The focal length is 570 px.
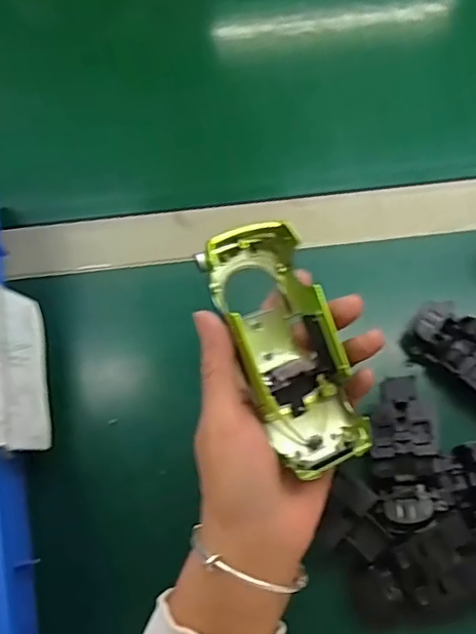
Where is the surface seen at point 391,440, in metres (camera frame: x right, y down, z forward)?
(0.098, 0.080, 0.352)

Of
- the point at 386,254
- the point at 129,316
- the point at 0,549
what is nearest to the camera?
the point at 0,549

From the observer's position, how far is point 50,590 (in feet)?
1.20

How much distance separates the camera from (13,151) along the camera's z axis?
0.80 metres

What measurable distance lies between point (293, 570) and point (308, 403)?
9.0 centimetres

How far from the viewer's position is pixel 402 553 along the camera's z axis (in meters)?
0.33

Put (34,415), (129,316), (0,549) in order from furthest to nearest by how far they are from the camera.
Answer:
(129,316) → (34,415) → (0,549)

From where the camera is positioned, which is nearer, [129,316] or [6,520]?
[6,520]

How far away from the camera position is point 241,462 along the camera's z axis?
281 millimetres

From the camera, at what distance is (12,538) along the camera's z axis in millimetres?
328

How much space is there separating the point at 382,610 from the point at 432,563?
42 mm

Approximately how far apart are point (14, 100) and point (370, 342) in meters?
0.65

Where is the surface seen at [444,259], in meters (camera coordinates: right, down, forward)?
(0.168, -0.045, 0.460)

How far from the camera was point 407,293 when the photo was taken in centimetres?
48.3

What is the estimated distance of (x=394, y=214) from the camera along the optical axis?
1.450 feet

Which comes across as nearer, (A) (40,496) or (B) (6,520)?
(B) (6,520)

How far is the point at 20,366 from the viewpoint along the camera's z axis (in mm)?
374

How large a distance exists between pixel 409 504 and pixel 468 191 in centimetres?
24.6

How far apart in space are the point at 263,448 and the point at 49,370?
0.592 feet

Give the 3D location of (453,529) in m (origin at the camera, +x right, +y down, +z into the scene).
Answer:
(0.131, 0.130, 0.325)

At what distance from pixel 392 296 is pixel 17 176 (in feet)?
1.78

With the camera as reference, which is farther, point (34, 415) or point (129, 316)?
point (129, 316)

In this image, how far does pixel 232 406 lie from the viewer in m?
0.29
